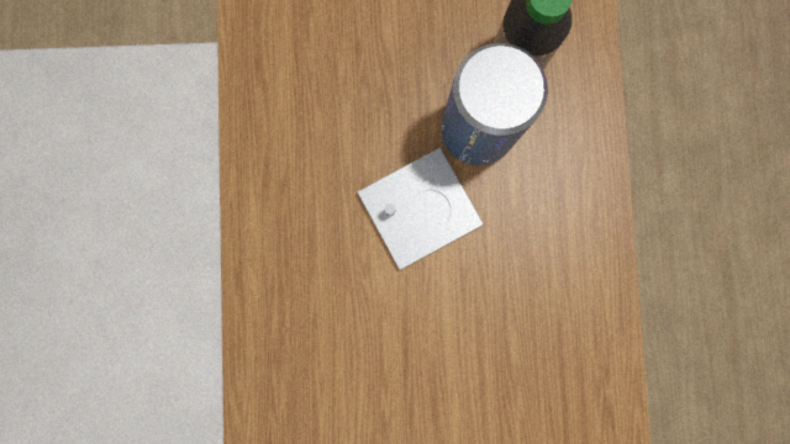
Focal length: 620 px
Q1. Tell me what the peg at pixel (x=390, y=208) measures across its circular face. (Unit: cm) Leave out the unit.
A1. 0.9

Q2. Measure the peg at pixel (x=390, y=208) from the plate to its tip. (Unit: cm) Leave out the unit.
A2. 2.1

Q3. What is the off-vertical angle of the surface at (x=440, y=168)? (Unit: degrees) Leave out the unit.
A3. 90

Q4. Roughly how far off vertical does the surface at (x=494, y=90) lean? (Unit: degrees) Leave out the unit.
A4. 90

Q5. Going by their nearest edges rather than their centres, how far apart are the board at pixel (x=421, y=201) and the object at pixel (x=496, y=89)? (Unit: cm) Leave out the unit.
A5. 0.6

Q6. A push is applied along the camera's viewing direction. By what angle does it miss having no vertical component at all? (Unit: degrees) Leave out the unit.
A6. 85

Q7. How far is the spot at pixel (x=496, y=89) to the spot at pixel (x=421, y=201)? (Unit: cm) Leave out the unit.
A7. 14.1

